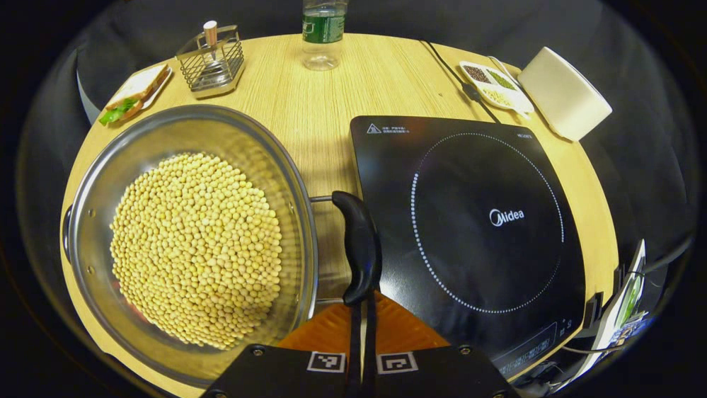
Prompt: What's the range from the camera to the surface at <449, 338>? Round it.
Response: About 12 cm.

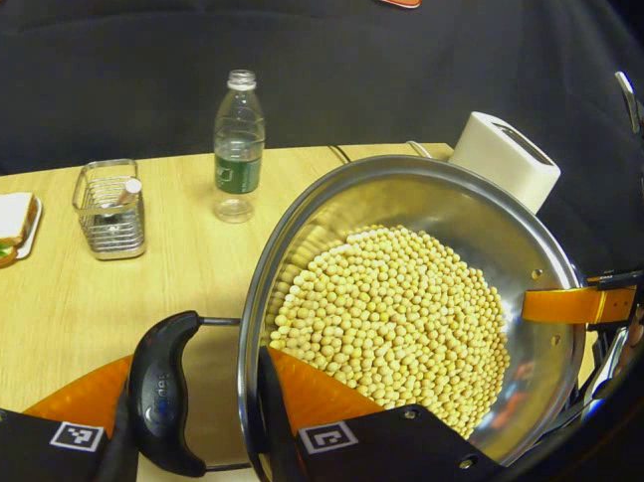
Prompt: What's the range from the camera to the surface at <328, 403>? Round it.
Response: About 10 cm.

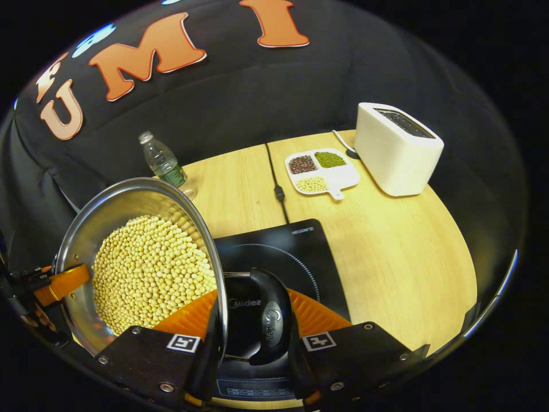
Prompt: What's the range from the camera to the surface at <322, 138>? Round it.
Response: About 52 cm.

